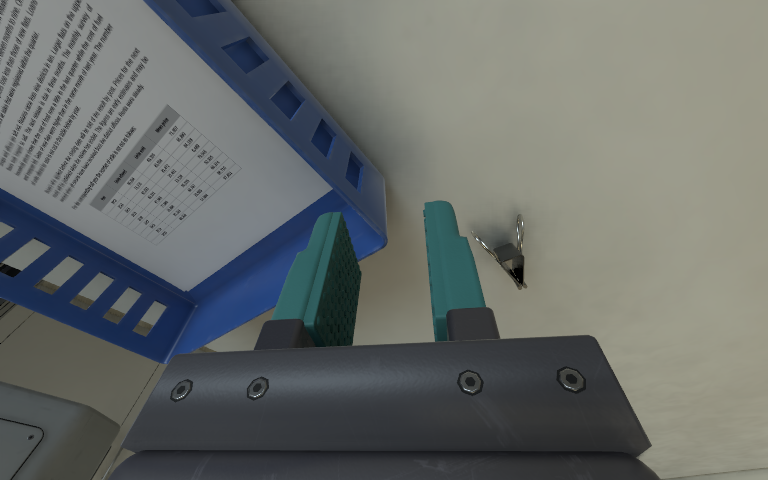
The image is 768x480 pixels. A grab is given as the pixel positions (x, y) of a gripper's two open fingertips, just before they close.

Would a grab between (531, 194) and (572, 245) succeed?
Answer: No

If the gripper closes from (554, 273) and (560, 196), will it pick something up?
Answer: No

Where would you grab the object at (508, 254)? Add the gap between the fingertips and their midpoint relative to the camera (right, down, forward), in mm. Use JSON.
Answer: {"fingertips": [[504, 210], [513, 281]], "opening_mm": 75, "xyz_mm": [94, 7, 229]}

